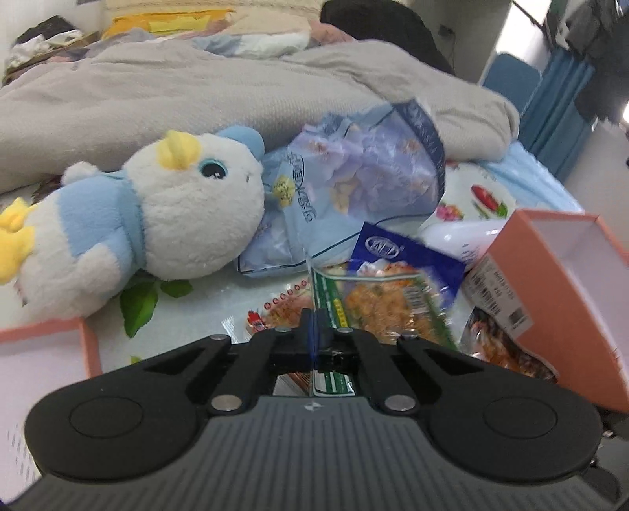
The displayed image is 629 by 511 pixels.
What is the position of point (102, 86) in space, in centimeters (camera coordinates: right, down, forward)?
(-30.4, -23.1, 29.4)

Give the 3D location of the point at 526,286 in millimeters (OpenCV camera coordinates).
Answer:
(199, 37, 220)

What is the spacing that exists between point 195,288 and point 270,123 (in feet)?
0.67

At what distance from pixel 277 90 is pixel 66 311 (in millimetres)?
365

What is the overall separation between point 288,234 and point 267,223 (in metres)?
0.02

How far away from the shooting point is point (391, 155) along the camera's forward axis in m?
0.29

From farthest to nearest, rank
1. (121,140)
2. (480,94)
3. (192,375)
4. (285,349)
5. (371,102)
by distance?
1. (480,94)
2. (371,102)
3. (121,140)
4. (285,349)
5. (192,375)

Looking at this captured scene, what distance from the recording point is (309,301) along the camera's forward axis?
0.800ft

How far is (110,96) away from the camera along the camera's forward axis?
292 mm

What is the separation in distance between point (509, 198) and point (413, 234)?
13.40 inches

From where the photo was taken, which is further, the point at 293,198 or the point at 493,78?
the point at 493,78

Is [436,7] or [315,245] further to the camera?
[436,7]

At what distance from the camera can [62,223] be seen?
0.464ft

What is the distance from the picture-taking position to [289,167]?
260 millimetres

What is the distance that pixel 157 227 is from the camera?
0.18m

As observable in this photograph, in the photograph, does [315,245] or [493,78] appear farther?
[493,78]

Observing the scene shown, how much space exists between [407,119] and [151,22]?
129.1 centimetres

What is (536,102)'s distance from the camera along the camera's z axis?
1.67m

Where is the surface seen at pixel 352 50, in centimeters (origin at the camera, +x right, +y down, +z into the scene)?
(9.4, -47.5, 59.4)

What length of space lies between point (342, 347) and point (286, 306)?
13.9 centimetres

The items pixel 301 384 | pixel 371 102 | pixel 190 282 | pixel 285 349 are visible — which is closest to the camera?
pixel 285 349

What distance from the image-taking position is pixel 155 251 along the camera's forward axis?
183mm

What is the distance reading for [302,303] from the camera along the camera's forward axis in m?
0.24
